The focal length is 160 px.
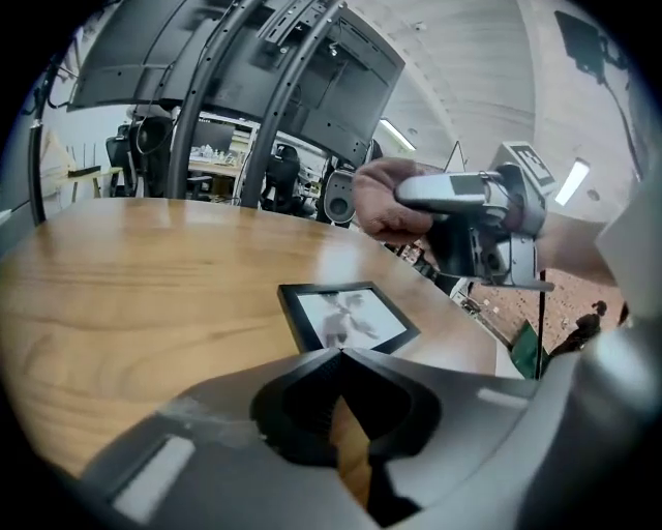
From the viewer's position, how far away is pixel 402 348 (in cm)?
16.8

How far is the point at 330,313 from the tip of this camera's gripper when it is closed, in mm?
58

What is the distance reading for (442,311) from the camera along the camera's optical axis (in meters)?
0.301

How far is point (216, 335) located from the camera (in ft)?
0.341

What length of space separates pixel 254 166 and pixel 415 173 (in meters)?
0.405

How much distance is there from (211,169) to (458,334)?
2.246 meters

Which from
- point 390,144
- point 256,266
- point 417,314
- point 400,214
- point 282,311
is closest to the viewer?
point 400,214

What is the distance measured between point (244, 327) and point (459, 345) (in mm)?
321

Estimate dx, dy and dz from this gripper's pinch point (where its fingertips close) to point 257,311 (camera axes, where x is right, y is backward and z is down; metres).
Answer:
(-0.082, -0.032, -0.012)

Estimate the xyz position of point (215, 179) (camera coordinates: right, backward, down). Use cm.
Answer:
(-204.8, -214.3, -156.2)

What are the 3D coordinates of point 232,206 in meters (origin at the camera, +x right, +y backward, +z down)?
(-0.263, -0.353, -0.163)

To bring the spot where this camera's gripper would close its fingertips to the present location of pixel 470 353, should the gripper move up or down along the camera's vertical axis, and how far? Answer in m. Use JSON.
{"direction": "down", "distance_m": 0.095}

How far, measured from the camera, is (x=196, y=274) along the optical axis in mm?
141

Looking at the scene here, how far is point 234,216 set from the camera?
0.304m

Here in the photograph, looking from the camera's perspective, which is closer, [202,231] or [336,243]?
[202,231]

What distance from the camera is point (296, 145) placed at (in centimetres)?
258.2

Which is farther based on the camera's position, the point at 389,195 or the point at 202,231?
the point at 202,231

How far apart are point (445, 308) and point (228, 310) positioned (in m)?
0.411

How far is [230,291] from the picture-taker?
146mm

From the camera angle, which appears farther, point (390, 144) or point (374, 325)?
point (390, 144)

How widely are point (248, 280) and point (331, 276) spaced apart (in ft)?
0.406

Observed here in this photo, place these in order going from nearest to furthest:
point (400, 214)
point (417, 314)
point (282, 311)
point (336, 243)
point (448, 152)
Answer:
point (400, 214), point (282, 311), point (417, 314), point (336, 243), point (448, 152)

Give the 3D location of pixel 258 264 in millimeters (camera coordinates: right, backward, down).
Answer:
(-103, -203, -6)

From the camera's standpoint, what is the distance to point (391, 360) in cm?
8.5

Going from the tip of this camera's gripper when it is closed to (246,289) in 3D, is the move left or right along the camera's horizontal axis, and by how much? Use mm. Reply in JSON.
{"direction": "left", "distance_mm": 103}

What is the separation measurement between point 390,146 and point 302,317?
184.00 inches

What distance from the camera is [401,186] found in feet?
0.408
